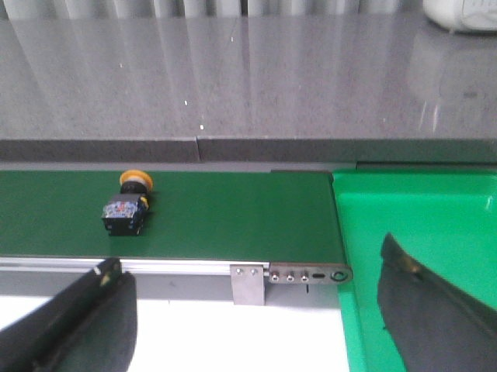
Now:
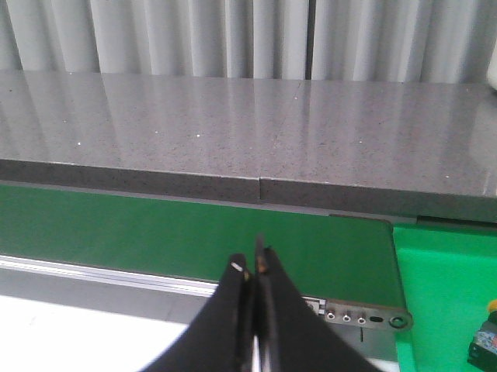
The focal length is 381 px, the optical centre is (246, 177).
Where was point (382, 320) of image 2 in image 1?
[324, 276]
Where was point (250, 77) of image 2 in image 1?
[181, 15]
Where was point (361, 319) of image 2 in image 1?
[304, 278]
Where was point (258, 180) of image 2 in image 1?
[196, 140]
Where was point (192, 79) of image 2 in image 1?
[117, 21]
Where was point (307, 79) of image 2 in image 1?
[244, 15]
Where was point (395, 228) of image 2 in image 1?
[336, 175]
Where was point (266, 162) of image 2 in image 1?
[203, 118]
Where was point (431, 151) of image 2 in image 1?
[369, 92]
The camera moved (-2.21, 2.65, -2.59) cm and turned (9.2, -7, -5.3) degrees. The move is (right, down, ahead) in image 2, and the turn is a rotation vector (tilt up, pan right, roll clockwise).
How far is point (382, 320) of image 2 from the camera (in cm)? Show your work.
Same point in image 1: (324, 276)
Lens distortion: small
Without the rotation = (324, 276) rotated by (-9.2, 7, 5.3) degrees = (367, 359)
Parallax in y = 359 - 320 = 39 px
Pixels from centre = 359 - 177 = 182 px
Depth = (focal length · move down - pixels from centre · move ahead) / parallax = (381 · 2.65 - 182 · (-2.59)) / 39 = (1009.65 - (-471.38)) / 39 = 1481.03 / 39 = 38.0 cm
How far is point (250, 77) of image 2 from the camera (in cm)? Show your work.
Same point in image 1: (181, 15)
Lens distortion: small
Without the rotation = (181, 15) rotated by (-9.2, 7, 5.3) degrees = (242, 82)
Parallax in x = 242 - 250 = -8 px, too small to triangulate
Depth by eye ≈ 117.6 cm
